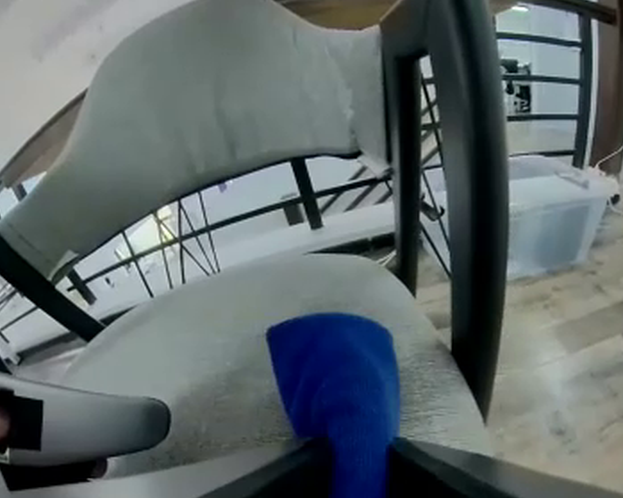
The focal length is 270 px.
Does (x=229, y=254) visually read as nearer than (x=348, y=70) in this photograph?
No

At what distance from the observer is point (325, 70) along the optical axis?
0.258 meters

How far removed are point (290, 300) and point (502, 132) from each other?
187 millimetres

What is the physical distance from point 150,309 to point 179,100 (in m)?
0.275

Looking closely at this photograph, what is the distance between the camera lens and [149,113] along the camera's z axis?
35.3 centimetres

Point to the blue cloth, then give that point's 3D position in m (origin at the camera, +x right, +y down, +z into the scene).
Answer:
(341, 477), at (0.008, 0.081, 0.075)

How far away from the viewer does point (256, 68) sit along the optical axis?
12.47 inches

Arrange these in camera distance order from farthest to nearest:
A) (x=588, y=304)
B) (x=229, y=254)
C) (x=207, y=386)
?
1. (x=229, y=254)
2. (x=588, y=304)
3. (x=207, y=386)

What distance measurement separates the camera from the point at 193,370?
7.09 inches

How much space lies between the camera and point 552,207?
0.607 metres

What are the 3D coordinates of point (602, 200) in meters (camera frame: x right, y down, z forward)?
(0.911, -0.216, 0.587)

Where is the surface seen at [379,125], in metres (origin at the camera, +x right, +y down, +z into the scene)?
(0.052, -0.102, 0.213)

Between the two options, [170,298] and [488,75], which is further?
[170,298]

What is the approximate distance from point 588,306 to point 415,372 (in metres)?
0.838

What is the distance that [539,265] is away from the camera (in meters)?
0.688

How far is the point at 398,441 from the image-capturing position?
0.260ft

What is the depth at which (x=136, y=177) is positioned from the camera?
0.373 m

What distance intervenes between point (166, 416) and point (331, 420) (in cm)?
8.4
